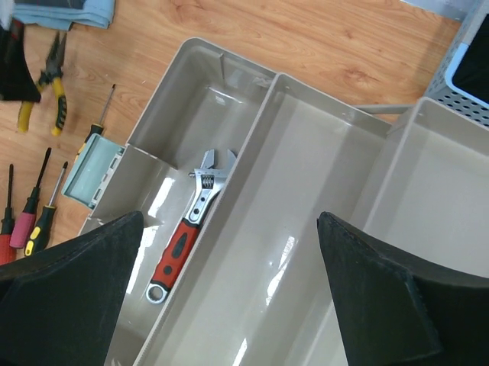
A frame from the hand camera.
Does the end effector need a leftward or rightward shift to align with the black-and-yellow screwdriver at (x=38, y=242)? Left.
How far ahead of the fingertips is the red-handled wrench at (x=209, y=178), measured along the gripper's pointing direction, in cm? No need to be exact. About 21 centimeters.
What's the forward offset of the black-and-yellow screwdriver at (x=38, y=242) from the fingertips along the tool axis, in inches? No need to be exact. About 5 inches.
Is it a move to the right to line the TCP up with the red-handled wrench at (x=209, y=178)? No.
